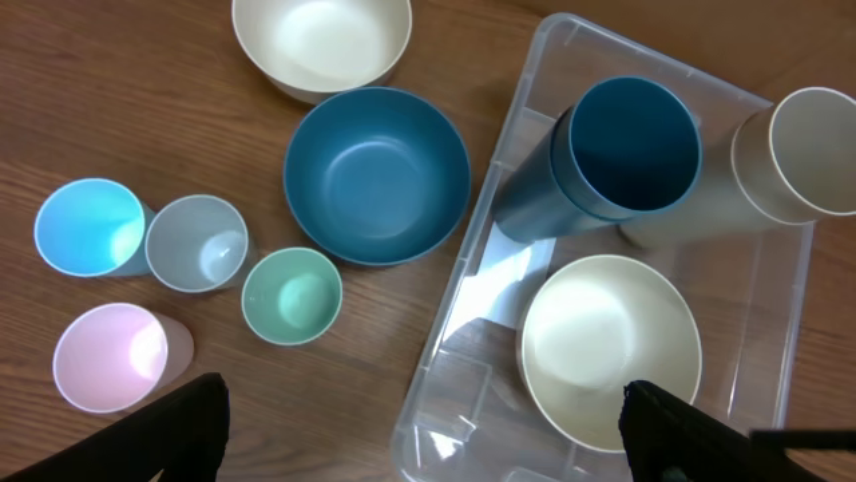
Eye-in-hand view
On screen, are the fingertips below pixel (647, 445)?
no
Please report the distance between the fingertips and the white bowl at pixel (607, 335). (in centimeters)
approximately 40.8 cm
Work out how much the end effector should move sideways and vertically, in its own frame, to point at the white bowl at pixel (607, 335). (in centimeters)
right by 18.6 cm and down by 21.4 cm
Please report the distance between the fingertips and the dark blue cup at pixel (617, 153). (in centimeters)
approximately 29.6 cm
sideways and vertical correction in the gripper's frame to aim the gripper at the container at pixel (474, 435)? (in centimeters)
right by 4.3 cm and down by 28.1 cm
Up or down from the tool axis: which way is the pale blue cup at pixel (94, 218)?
down
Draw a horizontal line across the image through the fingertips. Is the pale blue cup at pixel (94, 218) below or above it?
above
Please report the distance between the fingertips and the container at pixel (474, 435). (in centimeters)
approximately 36.2 cm
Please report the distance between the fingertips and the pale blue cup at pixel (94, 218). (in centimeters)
approximately 40.4 cm
